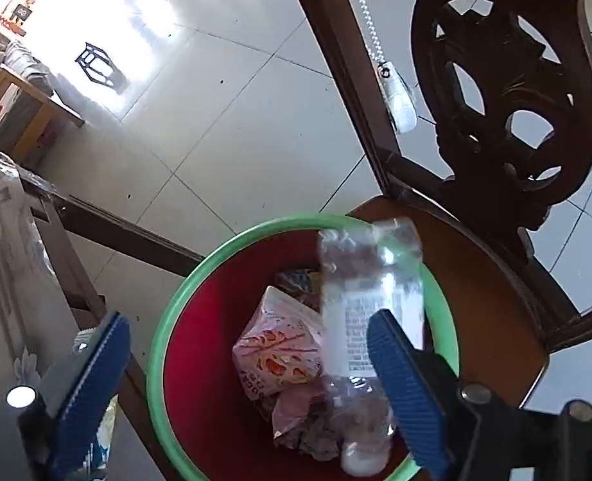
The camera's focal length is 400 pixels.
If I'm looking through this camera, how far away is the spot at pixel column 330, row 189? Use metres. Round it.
1.10 metres
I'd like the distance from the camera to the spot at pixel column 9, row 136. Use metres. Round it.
1.71 metres
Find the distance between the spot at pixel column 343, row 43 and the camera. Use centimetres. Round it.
34 centimetres
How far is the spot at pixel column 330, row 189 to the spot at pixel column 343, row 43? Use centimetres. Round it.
77 centimetres
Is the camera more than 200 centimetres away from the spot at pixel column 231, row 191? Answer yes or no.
no
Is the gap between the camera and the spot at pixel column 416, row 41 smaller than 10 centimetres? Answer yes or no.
no
